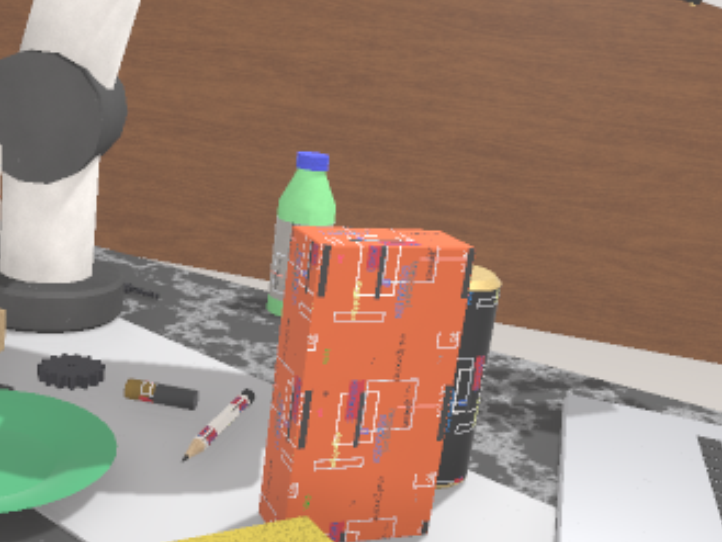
1. Please tell me the depth of point (551,490) as seen from the camera. I need it in centimeters.
61.3
2. Say the depth of the pencil at pixel (220,424). I need it in centimeters.
60.8
3. When you look at this picture and think about how far things are from the camera, which would you say is nearer, point (472,411) or point (341,428)?
point (341,428)
4. Which is the closer of the two, point (260,312) or point (40,119)?
point (40,119)
5. i need the depth for point (589,512)
I need it in centimeters.
56.6
